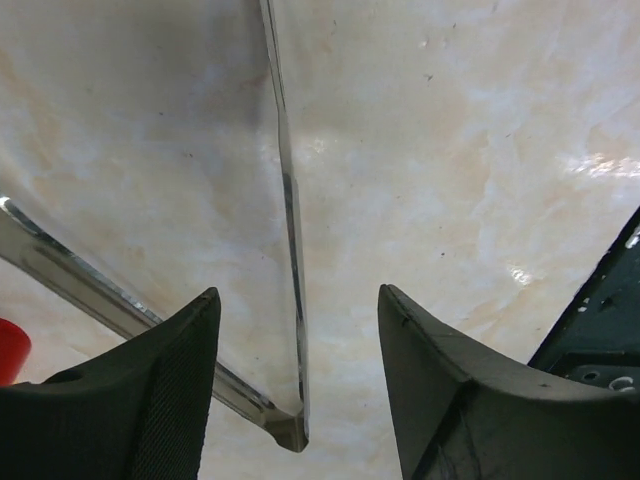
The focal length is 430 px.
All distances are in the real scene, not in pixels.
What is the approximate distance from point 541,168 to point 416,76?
0.220ft

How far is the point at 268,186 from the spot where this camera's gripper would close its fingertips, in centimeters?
4.9

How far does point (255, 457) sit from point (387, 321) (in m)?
0.24

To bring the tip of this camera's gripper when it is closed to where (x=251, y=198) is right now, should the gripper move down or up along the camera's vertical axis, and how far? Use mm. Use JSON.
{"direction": "up", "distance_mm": 36}

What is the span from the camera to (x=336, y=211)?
0.596 feet

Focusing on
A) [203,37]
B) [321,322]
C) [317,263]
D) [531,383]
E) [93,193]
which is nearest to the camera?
[531,383]

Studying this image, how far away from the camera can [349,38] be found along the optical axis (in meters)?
0.14

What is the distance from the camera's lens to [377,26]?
138 millimetres

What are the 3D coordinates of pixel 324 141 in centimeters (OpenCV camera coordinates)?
(0.1, -3.7, 16.1)

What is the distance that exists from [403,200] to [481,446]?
124mm

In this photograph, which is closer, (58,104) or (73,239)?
(58,104)

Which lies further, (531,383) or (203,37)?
(203,37)

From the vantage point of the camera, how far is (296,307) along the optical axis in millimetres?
217

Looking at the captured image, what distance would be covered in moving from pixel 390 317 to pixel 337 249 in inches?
2.78

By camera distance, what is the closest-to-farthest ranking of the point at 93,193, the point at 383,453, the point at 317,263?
1. the point at 93,193
2. the point at 317,263
3. the point at 383,453

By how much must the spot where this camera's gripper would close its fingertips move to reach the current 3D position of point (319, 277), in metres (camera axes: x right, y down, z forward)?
(0.006, -0.002, 0.055)

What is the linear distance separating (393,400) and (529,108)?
4.47 inches

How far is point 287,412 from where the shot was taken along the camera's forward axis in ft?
0.92

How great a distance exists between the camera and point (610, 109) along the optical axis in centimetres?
16.1

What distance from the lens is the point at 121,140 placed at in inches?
6.10

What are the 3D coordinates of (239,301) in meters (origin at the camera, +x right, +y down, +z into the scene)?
(-0.040, 0.030, 0.212)

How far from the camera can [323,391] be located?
0.871 feet

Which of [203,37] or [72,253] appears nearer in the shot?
[203,37]

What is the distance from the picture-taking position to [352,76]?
0.482 ft

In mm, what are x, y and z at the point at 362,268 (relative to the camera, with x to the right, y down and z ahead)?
(19, 13, 203)

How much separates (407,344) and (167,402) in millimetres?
58

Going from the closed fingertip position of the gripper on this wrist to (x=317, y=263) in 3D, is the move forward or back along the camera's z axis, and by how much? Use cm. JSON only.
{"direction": "forward", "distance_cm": 5.0}
